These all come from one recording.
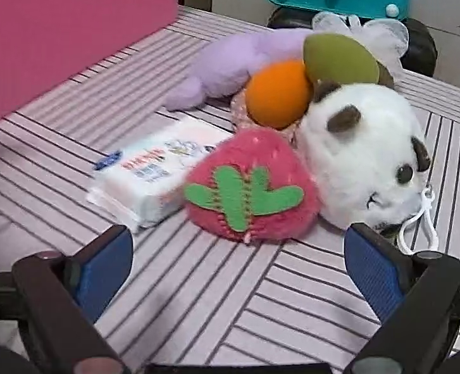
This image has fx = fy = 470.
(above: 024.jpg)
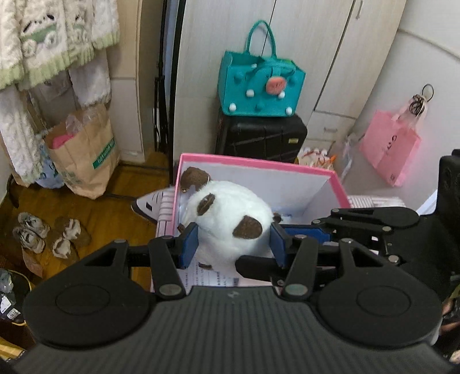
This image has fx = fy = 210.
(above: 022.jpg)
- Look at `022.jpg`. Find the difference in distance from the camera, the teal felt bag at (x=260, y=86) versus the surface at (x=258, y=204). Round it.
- 21 inches
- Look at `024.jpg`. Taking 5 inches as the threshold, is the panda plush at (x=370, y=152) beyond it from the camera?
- Yes
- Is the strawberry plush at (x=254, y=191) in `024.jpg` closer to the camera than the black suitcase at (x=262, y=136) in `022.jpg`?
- Yes
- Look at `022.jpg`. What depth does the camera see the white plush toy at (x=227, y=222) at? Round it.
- 6 inches
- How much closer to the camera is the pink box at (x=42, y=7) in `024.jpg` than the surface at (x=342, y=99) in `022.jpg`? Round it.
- 27 inches
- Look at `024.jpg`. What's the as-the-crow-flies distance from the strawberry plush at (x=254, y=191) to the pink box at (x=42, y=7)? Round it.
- 8 inches
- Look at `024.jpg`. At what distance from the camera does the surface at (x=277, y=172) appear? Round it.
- 9 inches
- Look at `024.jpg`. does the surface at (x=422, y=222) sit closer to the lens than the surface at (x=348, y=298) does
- No
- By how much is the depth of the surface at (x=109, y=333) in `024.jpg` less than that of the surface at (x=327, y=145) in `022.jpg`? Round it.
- 41 inches
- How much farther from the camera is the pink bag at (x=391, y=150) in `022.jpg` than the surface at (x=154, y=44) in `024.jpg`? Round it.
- 15 inches
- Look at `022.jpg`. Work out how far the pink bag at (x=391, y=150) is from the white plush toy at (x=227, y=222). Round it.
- 40 inches
